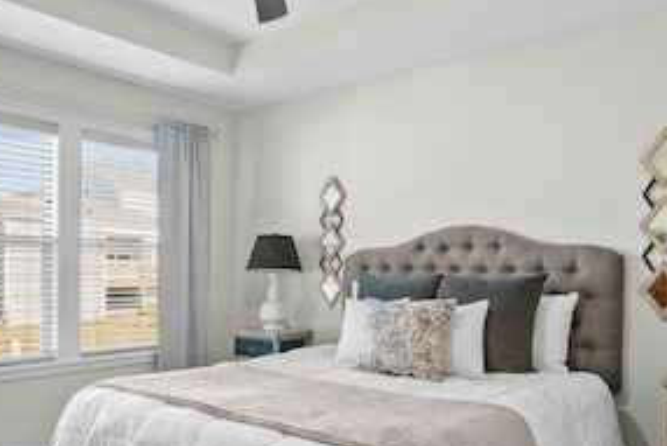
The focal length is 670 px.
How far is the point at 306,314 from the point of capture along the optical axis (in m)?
4.86

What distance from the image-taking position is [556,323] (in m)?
3.47

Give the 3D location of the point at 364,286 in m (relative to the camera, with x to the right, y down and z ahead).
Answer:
(0.17, 0.39, 4.02)

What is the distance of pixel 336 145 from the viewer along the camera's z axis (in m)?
4.75

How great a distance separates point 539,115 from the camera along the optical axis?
3.87 m

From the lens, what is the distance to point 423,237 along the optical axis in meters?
4.23

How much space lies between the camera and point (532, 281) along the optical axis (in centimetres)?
350

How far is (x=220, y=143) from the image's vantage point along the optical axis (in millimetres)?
5209

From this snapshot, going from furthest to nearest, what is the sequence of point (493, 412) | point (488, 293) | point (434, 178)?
1. point (434, 178)
2. point (488, 293)
3. point (493, 412)

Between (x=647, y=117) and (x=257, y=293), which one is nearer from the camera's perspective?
(x=647, y=117)

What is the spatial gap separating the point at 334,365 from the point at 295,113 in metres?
2.18

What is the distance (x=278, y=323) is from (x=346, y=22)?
208 cm

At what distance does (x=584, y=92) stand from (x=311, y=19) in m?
1.57

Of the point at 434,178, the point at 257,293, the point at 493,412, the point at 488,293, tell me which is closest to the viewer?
the point at 493,412

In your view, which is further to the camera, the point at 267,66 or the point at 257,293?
the point at 257,293

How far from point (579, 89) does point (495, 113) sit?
465 mm

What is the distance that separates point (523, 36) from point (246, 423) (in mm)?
2665

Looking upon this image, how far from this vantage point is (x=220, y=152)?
521 cm

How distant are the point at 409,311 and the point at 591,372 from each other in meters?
0.97

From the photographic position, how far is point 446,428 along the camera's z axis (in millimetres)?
2194

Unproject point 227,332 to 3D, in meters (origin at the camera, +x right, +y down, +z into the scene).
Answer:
(-0.85, 0.87, 5.13)

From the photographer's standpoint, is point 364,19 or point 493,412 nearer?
point 493,412

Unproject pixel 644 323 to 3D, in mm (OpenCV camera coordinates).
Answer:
(1510, 508, 3460)
